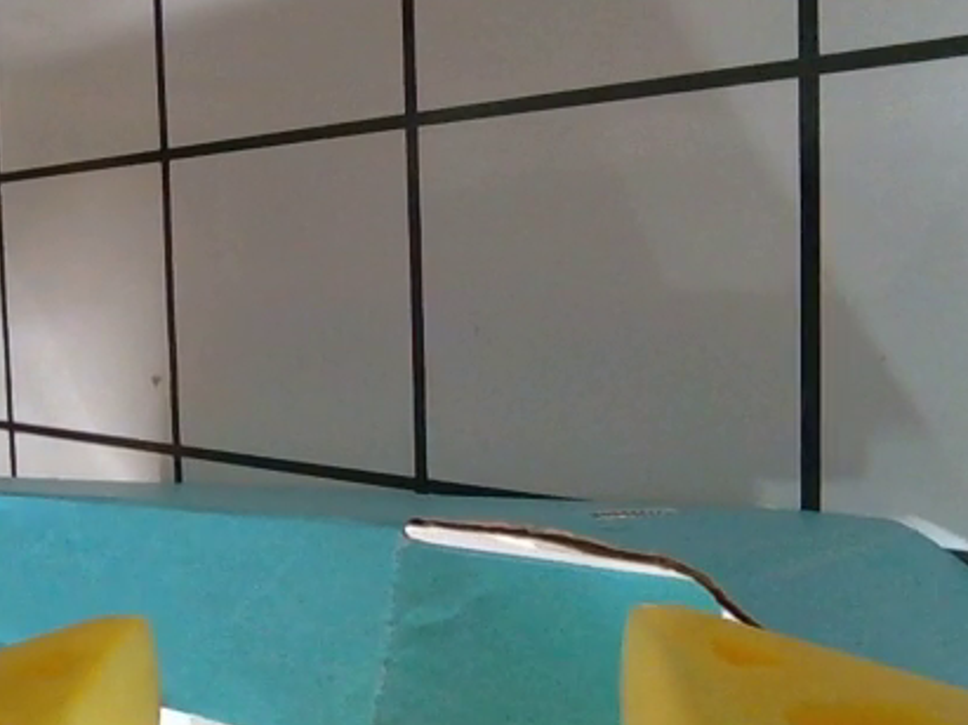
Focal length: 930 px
Operator: Quick check: fingertips to the paper box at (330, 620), along the approach axis, how far?
Robot: 0.5 in
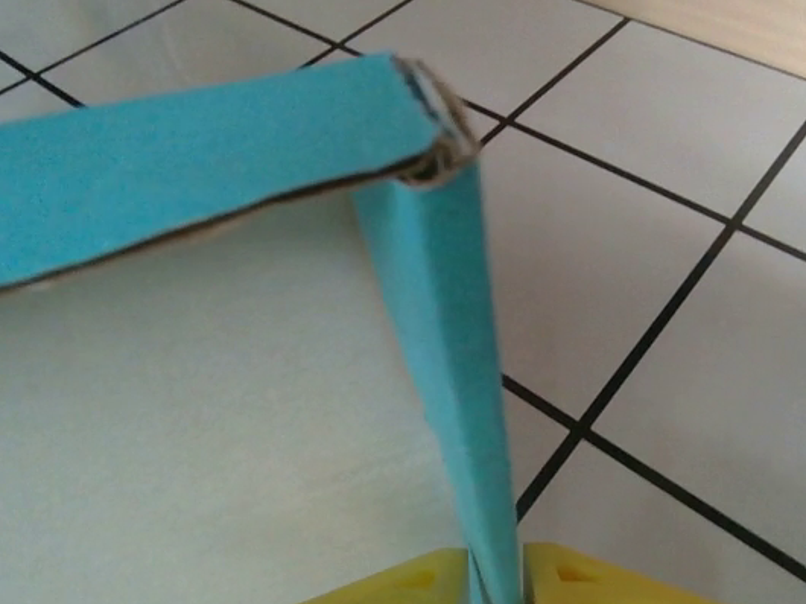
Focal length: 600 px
Operator: Quick check: fingertips to the paper box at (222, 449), along the approach axis, how far?
Robot: 2.7 in
